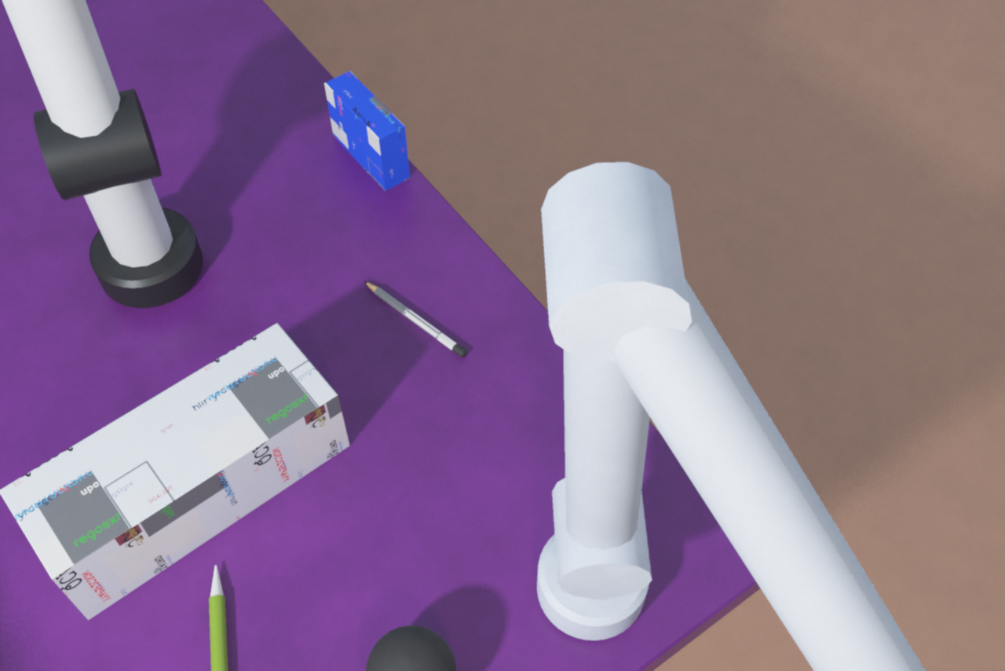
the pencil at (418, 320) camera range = 0.863 meters
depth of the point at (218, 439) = 0.727 meters
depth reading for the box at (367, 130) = 0.906 meters
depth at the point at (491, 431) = 0.815 meters
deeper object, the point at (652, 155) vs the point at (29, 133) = The point at (652, 155)
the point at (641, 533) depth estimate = 0.655 meters
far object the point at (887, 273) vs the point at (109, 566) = The point at (887, 273)
